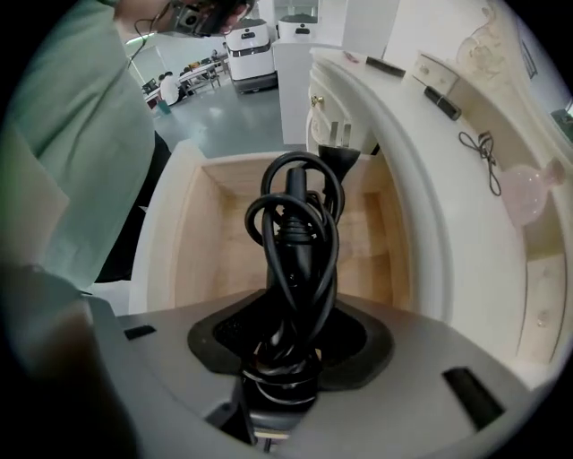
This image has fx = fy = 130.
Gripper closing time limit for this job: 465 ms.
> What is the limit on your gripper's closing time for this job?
The gripper closing time limit is 465 ms.
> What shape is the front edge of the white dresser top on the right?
Curved
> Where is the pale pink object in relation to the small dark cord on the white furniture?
The pale pink object is next to the small dark cord on the white furniture.
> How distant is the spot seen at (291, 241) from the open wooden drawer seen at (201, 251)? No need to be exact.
The straight-line distance between the open wooden drawer seen at (201, 251) and the spot seen at (291, 241) is 13 cm.
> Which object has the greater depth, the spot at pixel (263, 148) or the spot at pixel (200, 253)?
Between the spot at pixel (263, 148) and the spot at pixel (200, 253), the one lying at greater depth is the spot at pixel (263, 148).
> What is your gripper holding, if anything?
A bundled black power cord
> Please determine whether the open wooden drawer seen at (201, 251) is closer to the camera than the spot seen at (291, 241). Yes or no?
no
